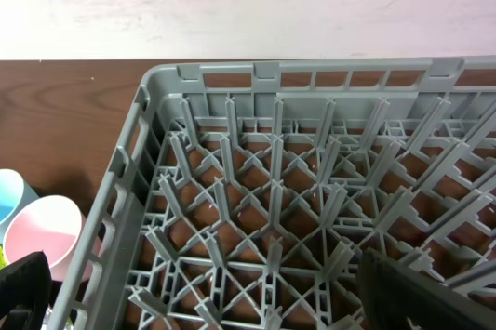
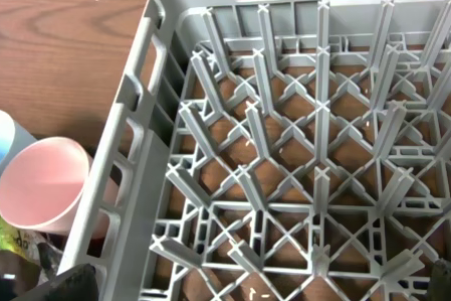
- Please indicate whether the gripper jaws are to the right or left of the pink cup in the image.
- right
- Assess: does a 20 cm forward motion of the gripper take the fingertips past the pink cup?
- yep
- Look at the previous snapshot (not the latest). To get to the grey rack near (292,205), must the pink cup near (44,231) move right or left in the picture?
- right
